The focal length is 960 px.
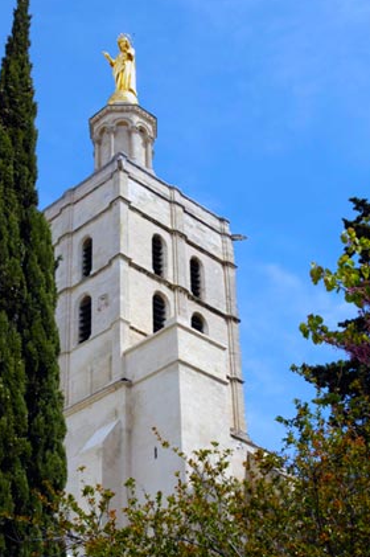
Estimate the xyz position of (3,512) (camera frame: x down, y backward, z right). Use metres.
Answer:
(2.01, -8.21, -1.56)

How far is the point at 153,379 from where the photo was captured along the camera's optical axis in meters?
25.7

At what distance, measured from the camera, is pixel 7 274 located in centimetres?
993

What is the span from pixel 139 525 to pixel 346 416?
8.88 ft

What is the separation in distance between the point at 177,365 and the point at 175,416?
1.41 meters

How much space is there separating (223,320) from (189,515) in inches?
1097

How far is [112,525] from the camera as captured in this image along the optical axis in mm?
8122

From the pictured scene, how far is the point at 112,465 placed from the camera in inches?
986

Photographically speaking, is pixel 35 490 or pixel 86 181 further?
pixel 86 181

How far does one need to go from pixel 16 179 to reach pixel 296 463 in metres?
4.80

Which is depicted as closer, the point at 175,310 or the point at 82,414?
the point at 82,414

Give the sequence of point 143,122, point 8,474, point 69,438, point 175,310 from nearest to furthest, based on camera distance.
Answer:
1. point 8,474
2. point 69,438
3. point 175,310
4. point 143,122

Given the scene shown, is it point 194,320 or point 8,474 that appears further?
point 194,320

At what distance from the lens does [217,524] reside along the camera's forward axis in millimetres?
8613

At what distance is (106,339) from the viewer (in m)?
30.9

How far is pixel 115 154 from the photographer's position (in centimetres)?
3813

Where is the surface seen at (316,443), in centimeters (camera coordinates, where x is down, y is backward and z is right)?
(146, -852, 116)

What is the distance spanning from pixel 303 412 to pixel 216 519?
1422 mm

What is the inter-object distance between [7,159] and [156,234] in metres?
24.6

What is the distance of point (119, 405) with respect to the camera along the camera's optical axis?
26.4m

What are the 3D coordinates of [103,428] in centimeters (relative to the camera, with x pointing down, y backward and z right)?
(409, -2625, -223)

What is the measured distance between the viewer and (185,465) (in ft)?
70.8

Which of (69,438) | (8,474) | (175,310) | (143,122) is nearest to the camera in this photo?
(8,474)
